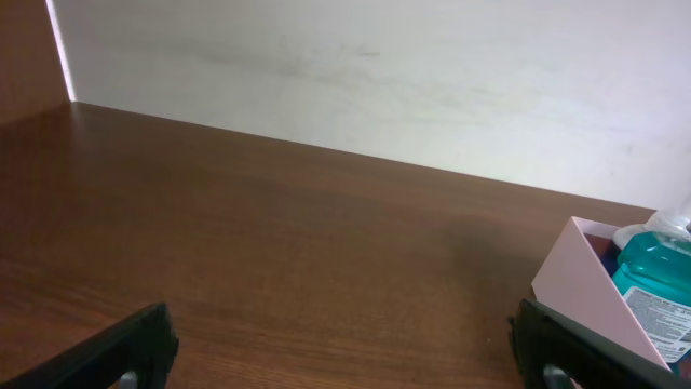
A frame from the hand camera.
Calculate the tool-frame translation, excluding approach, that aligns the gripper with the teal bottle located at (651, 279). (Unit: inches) 8.6 in to the right, 3.6 in down
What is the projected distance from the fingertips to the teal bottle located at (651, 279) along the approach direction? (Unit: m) 0.126 m
